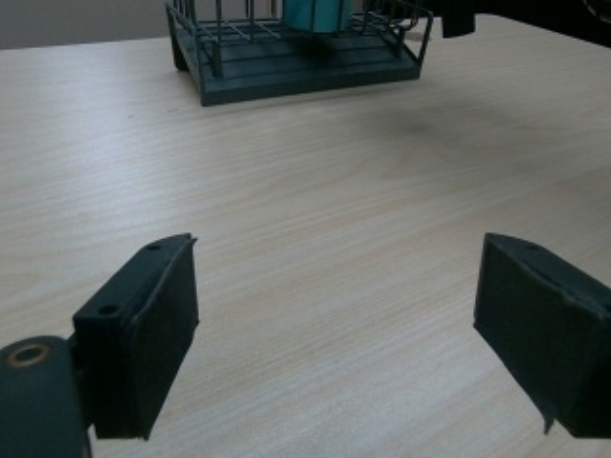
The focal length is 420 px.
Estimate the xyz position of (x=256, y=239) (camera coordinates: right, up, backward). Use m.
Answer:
(-0.026, -0.006, -0.225)

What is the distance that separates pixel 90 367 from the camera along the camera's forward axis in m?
0.066

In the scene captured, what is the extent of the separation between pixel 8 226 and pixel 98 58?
0.276 m

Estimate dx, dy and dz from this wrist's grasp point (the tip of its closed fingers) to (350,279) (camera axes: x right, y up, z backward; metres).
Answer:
(0.013, -0.018, -0.093)

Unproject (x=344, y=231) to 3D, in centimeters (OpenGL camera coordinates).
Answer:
(2.2, -0.2, -23.5)

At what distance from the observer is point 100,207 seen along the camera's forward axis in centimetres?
23.8

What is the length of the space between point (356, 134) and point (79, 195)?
20.1 centimetres

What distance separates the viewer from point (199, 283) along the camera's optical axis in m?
0.198

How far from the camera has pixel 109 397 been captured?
6.8 cm

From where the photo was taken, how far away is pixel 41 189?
0.247 m

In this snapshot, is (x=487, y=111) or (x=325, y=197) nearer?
(x=325, y=197)

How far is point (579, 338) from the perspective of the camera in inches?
2.67

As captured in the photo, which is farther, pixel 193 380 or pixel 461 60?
pixel 461 60

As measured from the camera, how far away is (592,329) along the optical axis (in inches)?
2.57

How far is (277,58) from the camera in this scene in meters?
0.391

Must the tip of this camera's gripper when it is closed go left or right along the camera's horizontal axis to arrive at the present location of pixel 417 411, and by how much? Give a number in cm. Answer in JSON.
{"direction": "right", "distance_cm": 3.3}

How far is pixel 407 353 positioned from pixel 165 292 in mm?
125

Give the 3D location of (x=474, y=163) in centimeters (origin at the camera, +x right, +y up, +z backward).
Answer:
(12.4, 4.8, -30.5)

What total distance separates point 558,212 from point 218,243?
212mm

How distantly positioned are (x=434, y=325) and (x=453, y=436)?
50mm

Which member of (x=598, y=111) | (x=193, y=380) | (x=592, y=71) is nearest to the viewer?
(x=193, y=380)

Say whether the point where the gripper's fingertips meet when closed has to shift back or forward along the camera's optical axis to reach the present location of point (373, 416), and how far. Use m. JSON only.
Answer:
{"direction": "forward", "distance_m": 0.040}

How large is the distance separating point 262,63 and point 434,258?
0.255 m

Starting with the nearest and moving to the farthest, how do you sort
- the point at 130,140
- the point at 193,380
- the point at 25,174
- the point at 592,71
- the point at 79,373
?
the point at 79,373 → the point at 193,380 → the point at 25,174 → the point at 130,140 → the point at 592,71

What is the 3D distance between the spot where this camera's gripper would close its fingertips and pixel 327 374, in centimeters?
7.2

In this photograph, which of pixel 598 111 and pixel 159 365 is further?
pixel 598 111

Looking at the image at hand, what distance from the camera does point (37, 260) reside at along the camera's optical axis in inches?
7.97
